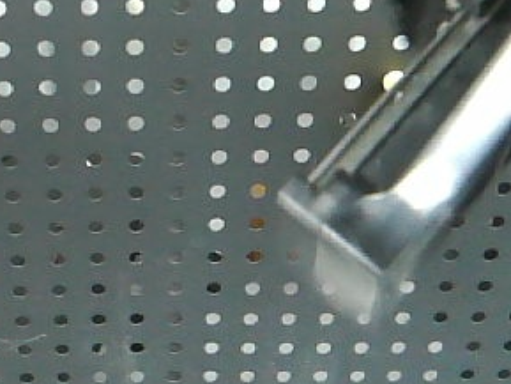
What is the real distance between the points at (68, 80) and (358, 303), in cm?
15.7
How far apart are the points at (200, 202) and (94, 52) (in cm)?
7.6
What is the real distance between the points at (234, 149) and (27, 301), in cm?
11.0
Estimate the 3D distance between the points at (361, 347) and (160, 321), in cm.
8.8
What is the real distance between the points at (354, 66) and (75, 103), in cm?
10.2
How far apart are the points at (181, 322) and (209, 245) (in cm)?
4.2
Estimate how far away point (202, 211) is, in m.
0.34
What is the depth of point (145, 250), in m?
0.35
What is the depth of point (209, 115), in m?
0.32
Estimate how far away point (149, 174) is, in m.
0.33
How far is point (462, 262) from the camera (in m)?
0.36
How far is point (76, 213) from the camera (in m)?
0.34
